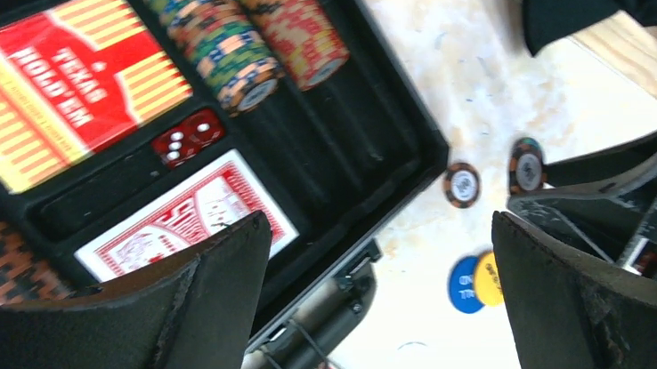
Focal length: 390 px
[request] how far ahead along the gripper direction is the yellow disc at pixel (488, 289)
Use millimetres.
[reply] Approx. 57 mm.
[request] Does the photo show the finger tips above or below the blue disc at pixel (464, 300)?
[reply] In the photo, the finger tips are above the blue disc at pixel (464, 300).
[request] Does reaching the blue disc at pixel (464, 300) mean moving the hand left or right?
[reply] Easy: right.
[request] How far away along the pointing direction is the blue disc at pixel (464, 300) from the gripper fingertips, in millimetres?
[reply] Estimated 47 mm.
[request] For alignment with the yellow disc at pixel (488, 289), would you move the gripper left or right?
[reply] right
